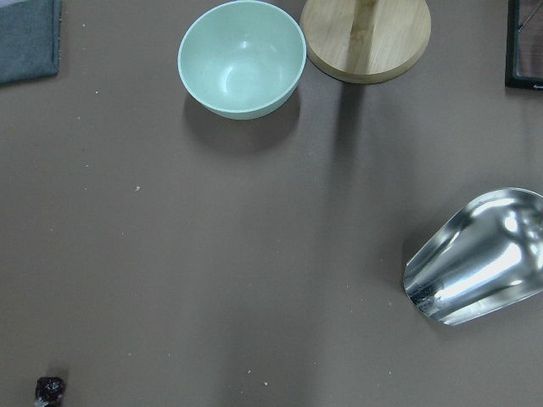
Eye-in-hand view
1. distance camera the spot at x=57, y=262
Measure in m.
0.426 m
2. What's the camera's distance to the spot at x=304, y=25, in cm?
45.6 cm
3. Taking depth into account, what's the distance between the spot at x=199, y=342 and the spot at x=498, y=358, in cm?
28.3 cm
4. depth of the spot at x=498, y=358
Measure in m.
0.361 m
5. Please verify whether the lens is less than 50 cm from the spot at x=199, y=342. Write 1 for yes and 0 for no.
1
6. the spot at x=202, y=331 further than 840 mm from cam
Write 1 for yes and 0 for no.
0
